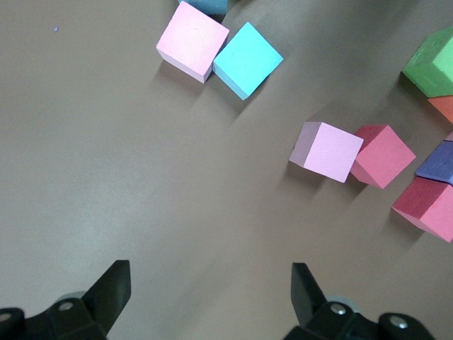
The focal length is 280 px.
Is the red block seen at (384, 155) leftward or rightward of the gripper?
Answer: right
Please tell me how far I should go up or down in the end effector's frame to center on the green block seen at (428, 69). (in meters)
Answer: up: 0.178 meters
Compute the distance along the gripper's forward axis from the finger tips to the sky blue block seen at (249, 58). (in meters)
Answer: 0.170 meters
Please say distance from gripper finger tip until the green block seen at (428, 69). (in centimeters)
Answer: 37.4 centimeters
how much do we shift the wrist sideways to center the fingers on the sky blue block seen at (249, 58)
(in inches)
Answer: right: 1.3 inches
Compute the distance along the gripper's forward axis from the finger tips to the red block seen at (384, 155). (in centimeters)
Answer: 18.9 centimeters
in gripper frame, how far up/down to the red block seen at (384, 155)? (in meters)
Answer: up: 0.068 meters
